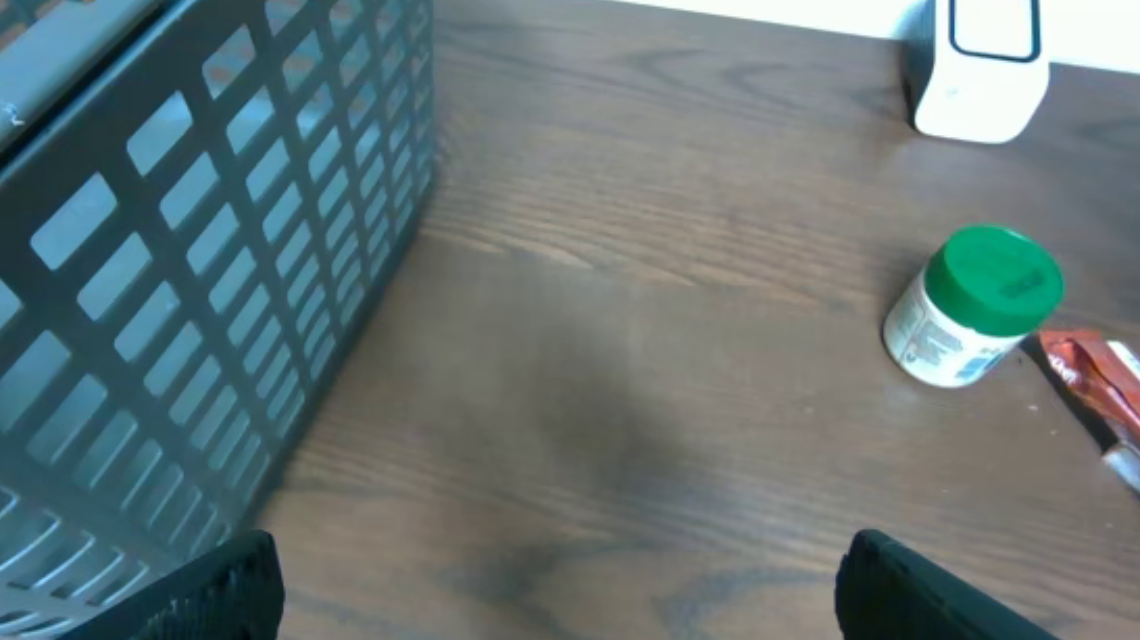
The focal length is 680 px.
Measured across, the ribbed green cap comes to 6 cm.
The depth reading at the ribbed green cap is 37 cm.
